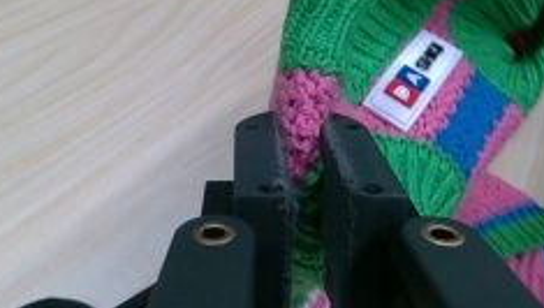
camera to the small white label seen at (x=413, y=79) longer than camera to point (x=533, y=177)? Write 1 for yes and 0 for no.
0

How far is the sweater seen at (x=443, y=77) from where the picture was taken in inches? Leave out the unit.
5.2

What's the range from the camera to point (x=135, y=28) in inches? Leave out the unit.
12.8

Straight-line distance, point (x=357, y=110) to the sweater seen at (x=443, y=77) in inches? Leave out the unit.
1.1

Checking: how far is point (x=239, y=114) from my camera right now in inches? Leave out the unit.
11.3

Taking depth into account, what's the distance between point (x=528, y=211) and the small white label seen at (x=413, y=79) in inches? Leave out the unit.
6.6

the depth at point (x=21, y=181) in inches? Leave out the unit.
8.8

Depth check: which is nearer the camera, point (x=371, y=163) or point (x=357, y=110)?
point (x=371, y=163)

